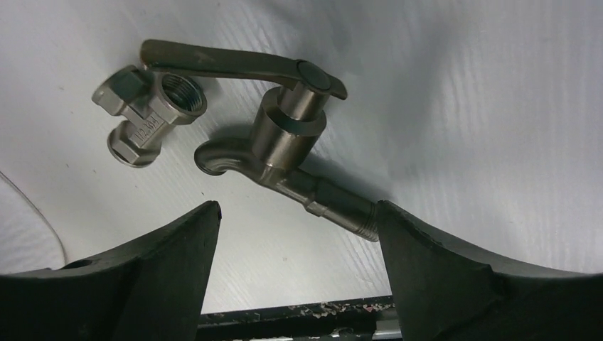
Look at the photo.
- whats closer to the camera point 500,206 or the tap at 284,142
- I'd say the tap at 284,142.
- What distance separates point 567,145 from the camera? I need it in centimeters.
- Point 567,145 sits about 13.5 cm away.
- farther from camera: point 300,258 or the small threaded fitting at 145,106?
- My answer is point 300,258.
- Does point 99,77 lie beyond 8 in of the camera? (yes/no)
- No.
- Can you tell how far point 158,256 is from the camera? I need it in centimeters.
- Depth: 8.5 cm.
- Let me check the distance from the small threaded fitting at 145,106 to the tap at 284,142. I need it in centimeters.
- 7.0 cm
